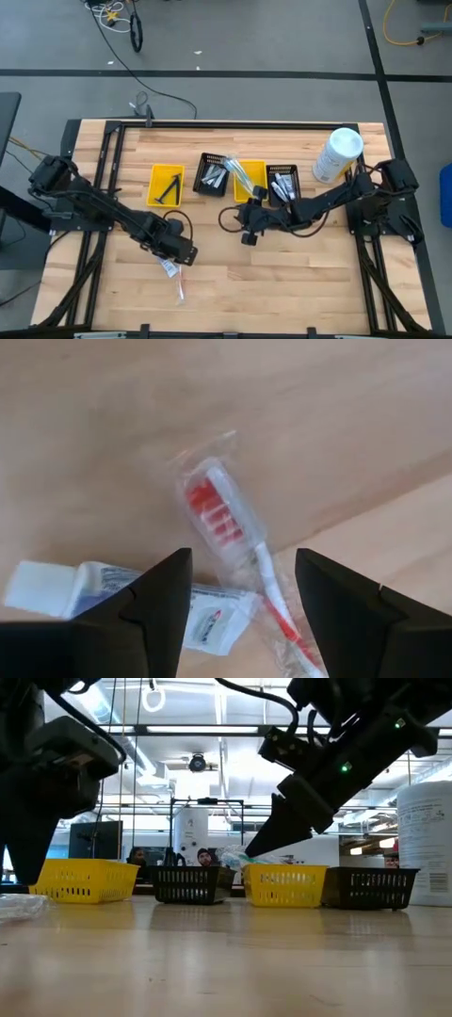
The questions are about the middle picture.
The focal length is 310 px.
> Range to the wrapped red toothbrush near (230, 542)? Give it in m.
0.122 metres
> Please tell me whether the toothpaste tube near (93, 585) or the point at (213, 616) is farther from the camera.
The point at (213, 616)
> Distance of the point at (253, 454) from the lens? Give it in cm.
11.4 centimetres
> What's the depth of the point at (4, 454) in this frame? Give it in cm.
9.1 centimetres
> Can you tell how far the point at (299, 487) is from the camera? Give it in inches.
5.0 inches
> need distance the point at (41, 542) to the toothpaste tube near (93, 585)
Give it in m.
0.027 metres
